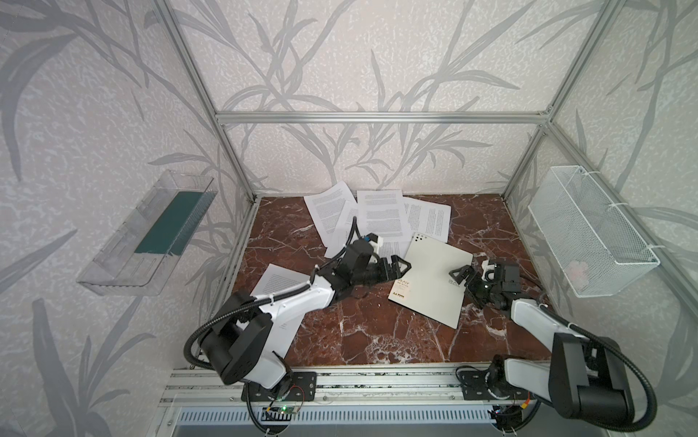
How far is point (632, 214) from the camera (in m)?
0.68
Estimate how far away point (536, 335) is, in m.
0.55
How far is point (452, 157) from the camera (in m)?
1.14
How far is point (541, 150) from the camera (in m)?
1.05
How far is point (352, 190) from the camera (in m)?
1.25
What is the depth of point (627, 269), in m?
0.61
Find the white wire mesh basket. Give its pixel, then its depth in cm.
(592, 253), 78.9 cm
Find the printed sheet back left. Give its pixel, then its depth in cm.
(327, 204), 121.5 cm
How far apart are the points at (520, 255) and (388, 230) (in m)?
0.52
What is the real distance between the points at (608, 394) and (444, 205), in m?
0.85
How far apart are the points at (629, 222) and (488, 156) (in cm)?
55.7
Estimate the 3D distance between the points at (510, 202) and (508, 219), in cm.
14.7
